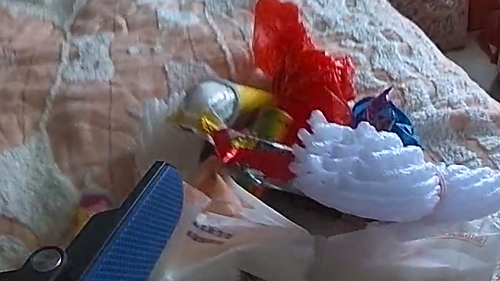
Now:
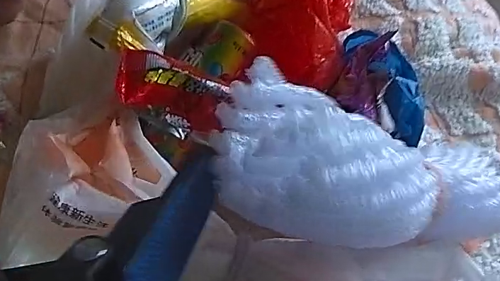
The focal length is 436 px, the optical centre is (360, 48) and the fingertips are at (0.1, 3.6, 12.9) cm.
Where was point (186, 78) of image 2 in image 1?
[258, 143]
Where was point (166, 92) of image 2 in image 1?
[247, 153]
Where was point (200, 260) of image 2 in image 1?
[293, 255]
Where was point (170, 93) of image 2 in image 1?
[249, 153]
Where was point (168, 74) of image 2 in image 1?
[245, 141]
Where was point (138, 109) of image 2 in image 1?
[230, 166]
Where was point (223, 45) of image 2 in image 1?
[270, 122]
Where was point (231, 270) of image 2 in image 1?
[317, 257]
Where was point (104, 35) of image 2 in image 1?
[191, 122]
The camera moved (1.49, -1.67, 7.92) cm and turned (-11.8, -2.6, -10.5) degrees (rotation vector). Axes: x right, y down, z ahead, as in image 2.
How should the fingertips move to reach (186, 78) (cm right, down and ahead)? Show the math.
Match in image 1: (258, 143)
Lens distortion: large, but it has little effect on this depth
With the camera's turn undone = (258, 143) rotated by (11.8, 2.6, 10.5) degrees = (273, 34)
Parallax in x = 273 - 186 = 87 px
Pixels from centre = 273 - 360 = -87 px
Depth = (focal length × move right - pixels from centre × move ahead) / parallax = (436 × 1.49 - (-87) × 7.92) / 87 = (649.64 - (-689.04)) / 87 = 1338.68 / 87 = 15.4 cm
Right of the camera ≈ -6.5 cm
Down from the camera ≈ 1.1 cm
From the fingertips = (right, down, depth) - fingertips = (-6.5, 1.1, 15.4) - (0.1, 3.6, 12.9) = (-6.6, -2.5, 2.5) cm
Between the fingers? no
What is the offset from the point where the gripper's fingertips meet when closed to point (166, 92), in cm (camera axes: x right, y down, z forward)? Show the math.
Match in image 1: (247, 153)
Lens distortion: large, but it has little effect on this depth
With the camera's turn undone = (247, 153) rotated by (11.8, 2.6, 10.5) degrees = (262, 41)
Parallax in x = 262 - 166 = 96 px
Pixels from centre = 262 - 360 = -98 px
Depth = (focal length × move right - pixels from centre × move ahead) / parallax = (436 × 1.49 - (-98) × 7.92) / 96 = (649.64 - (-776.16)) / 96 = 1425.8 / 96 = 14.9 cm
Right of the camera ≈ -7.2 cm
Down from the camera ≈ 1.6 cm
From the fingertips = (right, down, depth) - fingertips = (-7.2, 1.6, 14.9) - (0.1, 3.6, 12.9) = (-7.3, -2.0, 2.0) cm
Between the fingers? no
